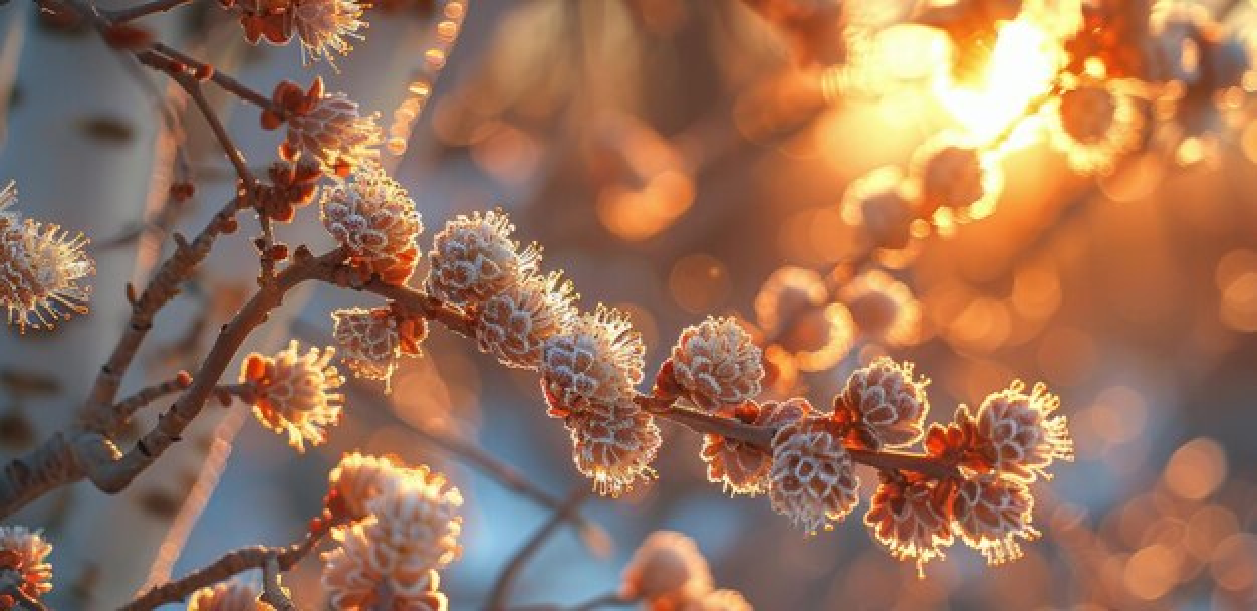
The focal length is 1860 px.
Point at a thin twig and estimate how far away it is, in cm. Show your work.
Location: (169, 388)
Opposite edges: (115, 404), (247, 386)
Span in pixels = √((247 - 115)² + (404 - 386)²) = 133 px
True span ≈ 1.5 cm
Depth = focal length × true span / span in pixels = 1860 × 1.5 / 133 = 21.0 cm
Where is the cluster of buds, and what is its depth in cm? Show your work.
Location: (906, 491)
Opposite edges: (705, 451), (1071, 459)
Span in pixels = √((1071 - 705)² + (459 - 451)²) = 366 px
True span ≈ 4.0 cm
Depth = focal length × true span / span in pixels = 1860 × 4.0 / 366 = 20.3 cm
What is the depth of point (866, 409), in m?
0.202
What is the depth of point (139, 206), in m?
0.289
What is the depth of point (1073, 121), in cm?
26.9
